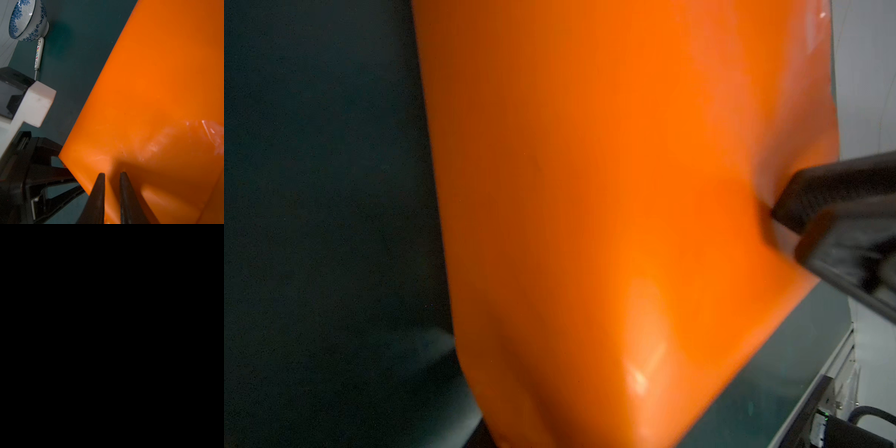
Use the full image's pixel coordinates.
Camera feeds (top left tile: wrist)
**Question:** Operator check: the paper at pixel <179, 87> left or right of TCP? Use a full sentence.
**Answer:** Measured against the claw, the paper at pixel <179, 87> lies right.

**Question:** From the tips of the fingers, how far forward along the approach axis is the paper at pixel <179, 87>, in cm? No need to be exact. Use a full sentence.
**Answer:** Depth-wise, along the approach, the paper at pixel <179, 87> lies in front of the fingers by 2 cm.

